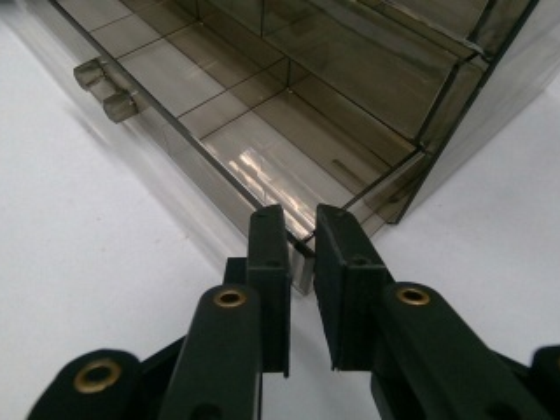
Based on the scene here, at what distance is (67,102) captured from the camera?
0.172m

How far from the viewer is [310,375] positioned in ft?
0.378

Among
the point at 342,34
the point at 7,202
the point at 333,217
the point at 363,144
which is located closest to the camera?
the point at 333,217

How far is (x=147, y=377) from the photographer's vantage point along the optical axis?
0.195 ft

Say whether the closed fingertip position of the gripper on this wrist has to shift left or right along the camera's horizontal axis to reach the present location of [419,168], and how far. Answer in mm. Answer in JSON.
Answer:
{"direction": "right", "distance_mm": 39}

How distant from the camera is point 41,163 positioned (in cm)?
15.1

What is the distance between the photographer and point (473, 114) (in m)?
0.108

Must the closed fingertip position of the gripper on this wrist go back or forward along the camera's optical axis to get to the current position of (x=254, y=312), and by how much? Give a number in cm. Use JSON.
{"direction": "back", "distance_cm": 4.9}

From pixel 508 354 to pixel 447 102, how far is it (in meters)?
0.083

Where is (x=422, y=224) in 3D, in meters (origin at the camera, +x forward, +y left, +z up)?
(0.149, -0.055, -0.006)

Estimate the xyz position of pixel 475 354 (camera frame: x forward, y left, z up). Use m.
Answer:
(0.055, -0.028, -0.021)

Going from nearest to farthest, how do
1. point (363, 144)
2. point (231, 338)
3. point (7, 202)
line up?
point (231, 338), point (7, 202), point (363, 144)

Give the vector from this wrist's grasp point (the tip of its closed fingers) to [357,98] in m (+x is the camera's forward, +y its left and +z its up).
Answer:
(0.013, -0.021, 0.045)

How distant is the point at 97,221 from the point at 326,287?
9.7 cm

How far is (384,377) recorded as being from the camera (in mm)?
69

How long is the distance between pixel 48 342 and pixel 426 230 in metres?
0.136

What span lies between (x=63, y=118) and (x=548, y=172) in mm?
217

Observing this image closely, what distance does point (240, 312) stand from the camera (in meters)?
0.064

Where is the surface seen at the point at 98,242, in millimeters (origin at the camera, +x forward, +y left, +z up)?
(134, 65, -12)

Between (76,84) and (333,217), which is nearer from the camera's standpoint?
(333,217)

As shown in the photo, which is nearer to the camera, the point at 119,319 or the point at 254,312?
the point at 254,312

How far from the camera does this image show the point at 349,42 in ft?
0.380

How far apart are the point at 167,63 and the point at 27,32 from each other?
8.2 cm

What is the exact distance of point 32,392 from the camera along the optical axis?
106 millimetres

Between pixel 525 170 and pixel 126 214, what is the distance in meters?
0.169

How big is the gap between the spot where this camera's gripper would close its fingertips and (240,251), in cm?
3.2

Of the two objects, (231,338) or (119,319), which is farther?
(119,319)
